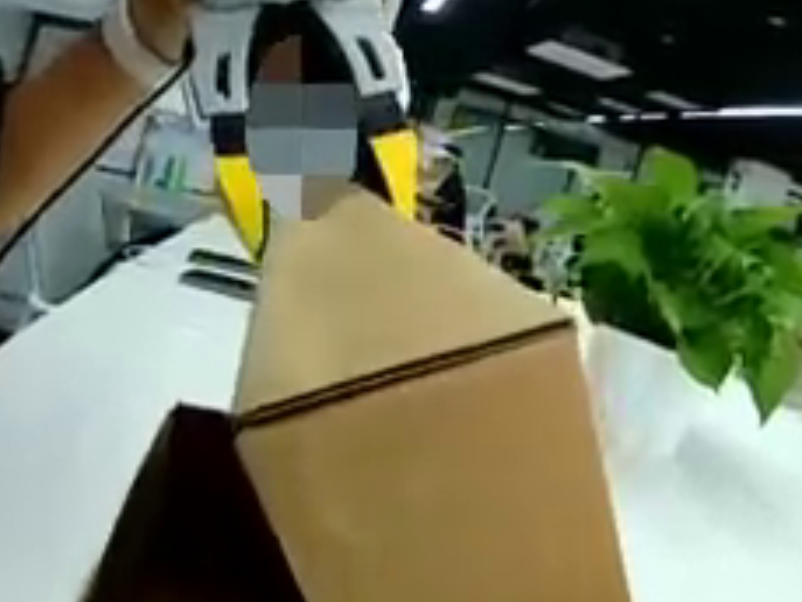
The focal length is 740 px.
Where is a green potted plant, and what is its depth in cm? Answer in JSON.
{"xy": [691, 274], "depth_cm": 72.3}
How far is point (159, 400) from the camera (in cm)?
57.4
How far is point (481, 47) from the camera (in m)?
4.90
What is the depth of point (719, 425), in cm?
104.8
